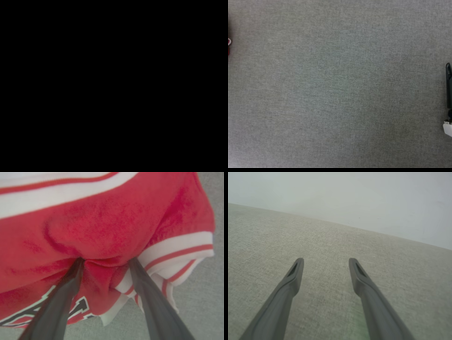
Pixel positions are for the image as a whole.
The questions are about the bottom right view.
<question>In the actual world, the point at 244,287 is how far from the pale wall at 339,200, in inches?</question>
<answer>Approx. 17.2 in.</answer>
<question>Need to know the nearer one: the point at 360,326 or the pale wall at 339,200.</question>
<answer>The point at 360,326.</answer>
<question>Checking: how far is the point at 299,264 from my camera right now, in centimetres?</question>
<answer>Approx. 9.5 cm.</answer>
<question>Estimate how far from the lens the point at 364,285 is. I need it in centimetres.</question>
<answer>Approx. 8.0 cm.</answer>
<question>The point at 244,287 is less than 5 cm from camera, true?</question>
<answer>No.</answer>
